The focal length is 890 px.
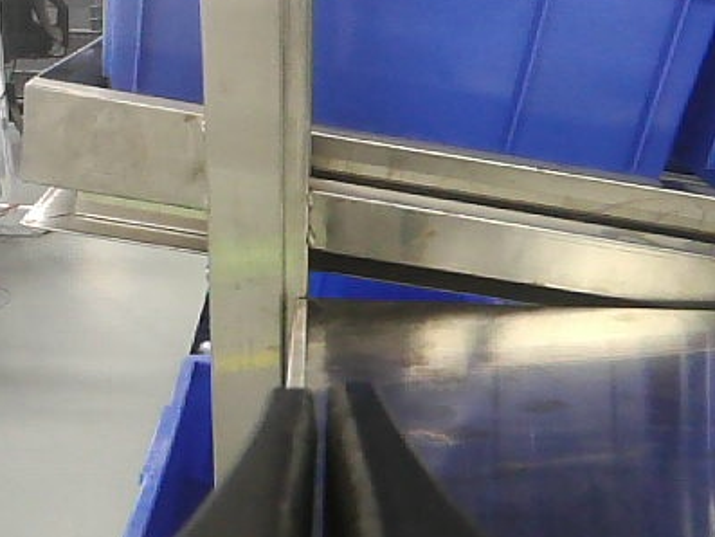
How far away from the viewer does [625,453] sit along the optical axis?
0.438m

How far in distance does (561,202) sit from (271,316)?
0.215 metres

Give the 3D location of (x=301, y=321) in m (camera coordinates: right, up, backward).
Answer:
(-0.035, -0.033, -0.556)

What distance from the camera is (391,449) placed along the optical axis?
0.336 feet

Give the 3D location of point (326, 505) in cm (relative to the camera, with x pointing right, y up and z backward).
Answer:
(-0.4, -2.7, -10.4)

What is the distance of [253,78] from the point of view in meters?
0.535

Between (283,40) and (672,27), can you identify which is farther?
(672,27)

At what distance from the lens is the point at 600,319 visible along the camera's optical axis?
1.919ft

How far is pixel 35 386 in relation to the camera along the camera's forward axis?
1.873 meters

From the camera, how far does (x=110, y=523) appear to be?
1.517 meters

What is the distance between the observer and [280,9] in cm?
52.0

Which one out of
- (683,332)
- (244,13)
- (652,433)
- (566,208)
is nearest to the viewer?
(652,433)

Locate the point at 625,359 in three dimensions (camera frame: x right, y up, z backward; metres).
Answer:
(0.155, -0.053, -0.533)

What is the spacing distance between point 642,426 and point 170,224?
0.347 m

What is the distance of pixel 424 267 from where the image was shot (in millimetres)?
604

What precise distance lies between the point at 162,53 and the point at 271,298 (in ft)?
0.679

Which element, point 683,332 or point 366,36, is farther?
point 366,36

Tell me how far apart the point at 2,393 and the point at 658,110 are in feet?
5.091

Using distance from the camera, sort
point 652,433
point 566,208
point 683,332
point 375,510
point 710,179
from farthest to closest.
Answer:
point 710,179
point 566,208
point 683,332
point 652,433
point 375,510

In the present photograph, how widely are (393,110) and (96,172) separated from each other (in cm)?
22.3

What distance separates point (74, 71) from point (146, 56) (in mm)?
56

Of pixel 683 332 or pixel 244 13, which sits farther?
pixel 683 332

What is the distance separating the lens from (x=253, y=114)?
1.782ft
